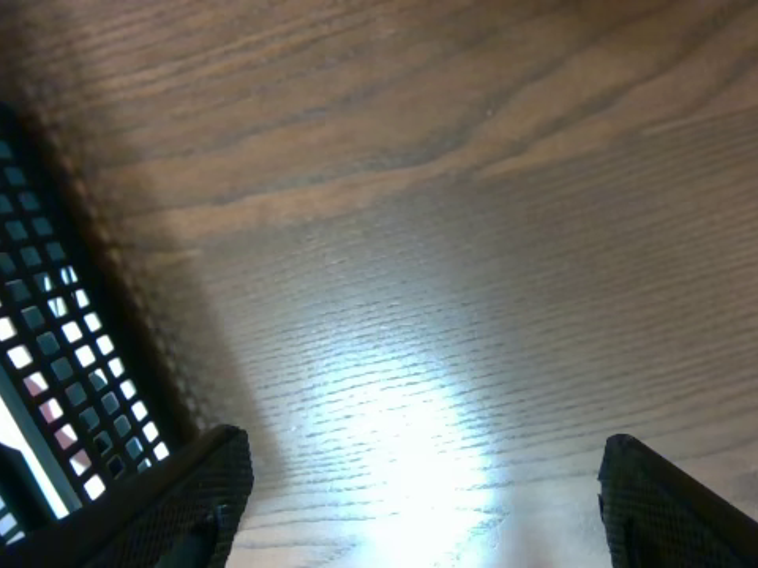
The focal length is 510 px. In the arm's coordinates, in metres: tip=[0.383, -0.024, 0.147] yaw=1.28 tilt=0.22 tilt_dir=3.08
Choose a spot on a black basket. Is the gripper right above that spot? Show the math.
Black basket: pixel (18, 281)
Where the gripper would land: (440, 284)
Error right in the image ≈ -0.175 m
Error up in the image ≈ 0.008 m
Image right, in the arm's axes = (cos(yaw), sin(yaw)) = (cos(1.28), sin(1.28)) = (0.287, 0.958)
Image up, in the arm's axes = (-sin(yaw), cos(yaw)) = (-0.958, 0.287)
Move = error right * image right + error up * image up = -0.175 * (0.287, 0.958) + 0.008 * (-0.958, 0.287) = (-0.058, -0.165) m
Target = tip + move = (0.383, -0.024) + (-0.058, -0.165) = (0.325, -0.189) m
Distance to move = sqrt((-0.058)^2 + (-0.165)^2) = 0.175 m
Lined up (within 0.02 m)? 0.175 >= 0.02, so no
